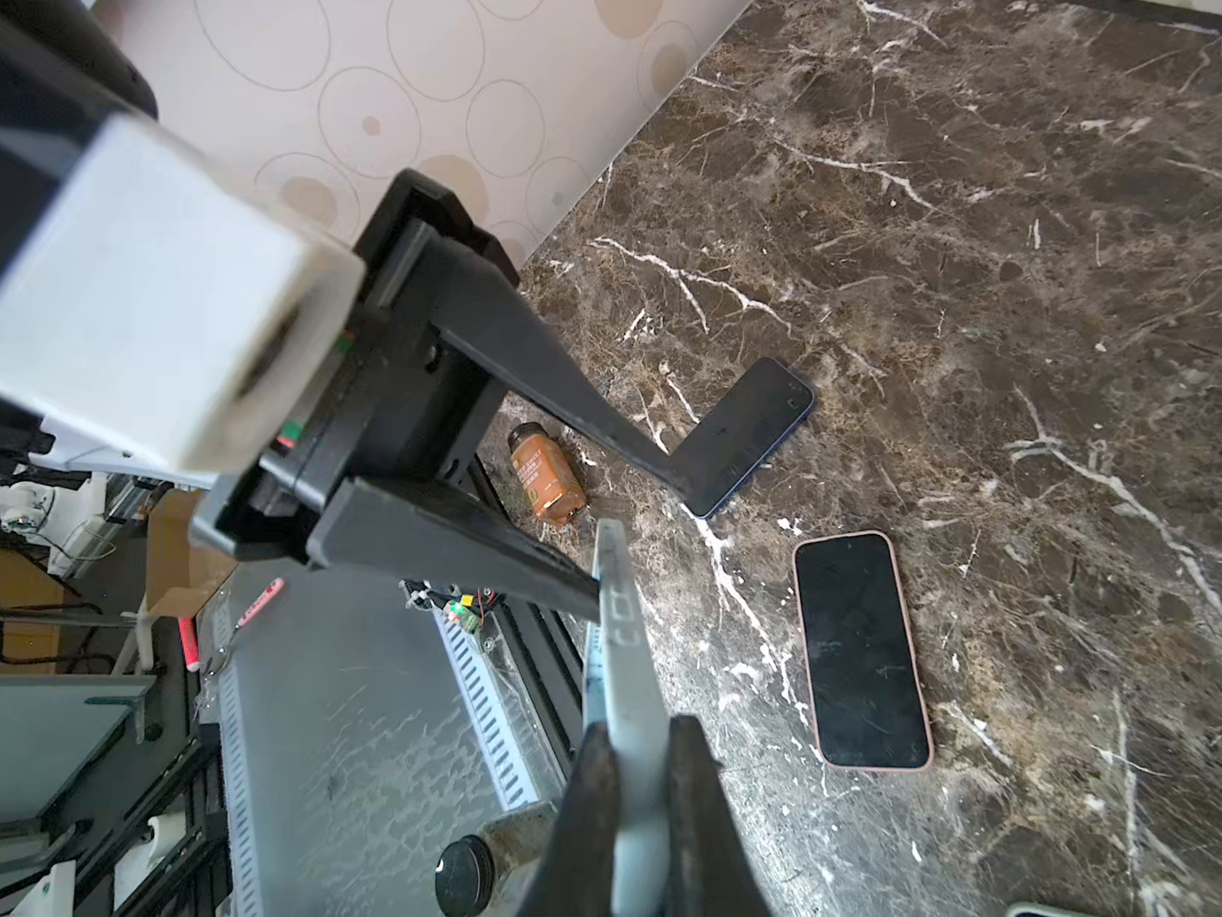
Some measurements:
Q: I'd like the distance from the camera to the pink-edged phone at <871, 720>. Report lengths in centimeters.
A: 35.4
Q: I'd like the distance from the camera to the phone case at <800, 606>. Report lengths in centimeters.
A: 39.6
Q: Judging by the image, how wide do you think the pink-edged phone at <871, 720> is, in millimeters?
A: 73
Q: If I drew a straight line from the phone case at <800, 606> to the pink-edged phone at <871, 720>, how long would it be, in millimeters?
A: 84
